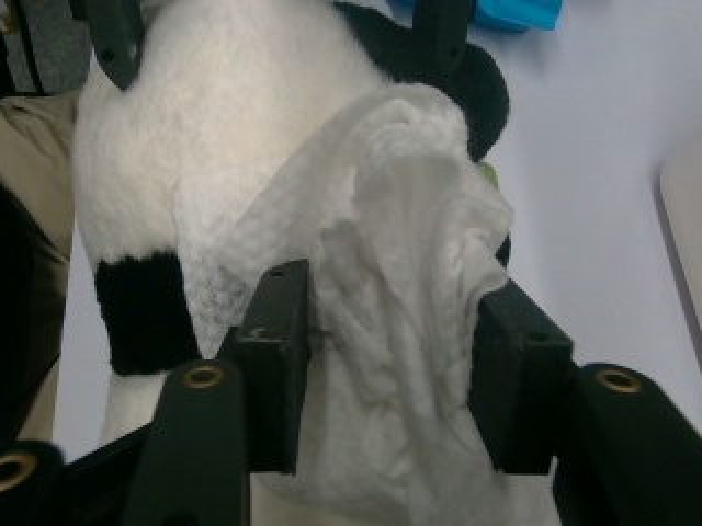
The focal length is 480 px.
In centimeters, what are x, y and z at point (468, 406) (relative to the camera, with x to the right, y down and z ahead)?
(2.1, 2.6, 8.6)

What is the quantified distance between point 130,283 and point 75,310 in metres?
0.117

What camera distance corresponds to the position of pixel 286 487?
9.4cm

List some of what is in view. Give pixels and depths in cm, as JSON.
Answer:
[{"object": "wipe", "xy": [395, 318], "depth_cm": 8.9}]

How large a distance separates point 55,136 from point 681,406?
0.428 metres

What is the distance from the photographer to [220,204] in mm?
97

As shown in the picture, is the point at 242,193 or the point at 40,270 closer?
the point at 242,193

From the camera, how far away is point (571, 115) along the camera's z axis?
1.046 ft

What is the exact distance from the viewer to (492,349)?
0.078 meters

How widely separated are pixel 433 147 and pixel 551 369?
0.141 ft

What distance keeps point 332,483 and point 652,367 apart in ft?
0.781

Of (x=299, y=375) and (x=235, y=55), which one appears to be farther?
(x=235, y=55)

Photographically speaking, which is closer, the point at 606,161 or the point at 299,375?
the point at 299,375

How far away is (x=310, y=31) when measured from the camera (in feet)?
0.404

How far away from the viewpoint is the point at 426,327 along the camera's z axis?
0.291 feet

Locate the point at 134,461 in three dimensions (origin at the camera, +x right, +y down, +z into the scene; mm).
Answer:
(-28, 26, 61)

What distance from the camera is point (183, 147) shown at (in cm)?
11.6

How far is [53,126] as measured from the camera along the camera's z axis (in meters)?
0.337
